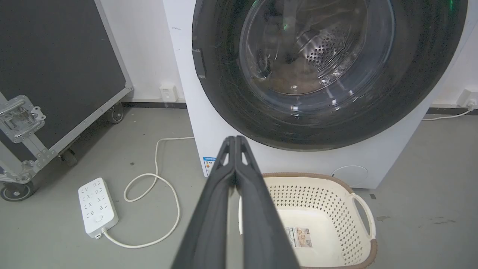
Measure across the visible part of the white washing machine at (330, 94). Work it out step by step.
Actual span ≈ 60.0 cm
Endpoints: (185, 94), (436, 94)
Span in the image = 436 - 185 = 251 px
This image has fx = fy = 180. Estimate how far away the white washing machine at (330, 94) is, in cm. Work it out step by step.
Depth = focal length · actual span / span in the image = 180 · 60.0 / 251 = 43.0 cm
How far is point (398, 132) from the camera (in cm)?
46.9
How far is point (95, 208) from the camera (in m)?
0.627
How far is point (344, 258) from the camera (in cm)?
46.2
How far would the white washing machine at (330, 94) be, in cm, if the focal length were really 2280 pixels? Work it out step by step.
Depth = focal length · actual span / span in the image = 2280 · 60.0 / 251 = 545.0 cm
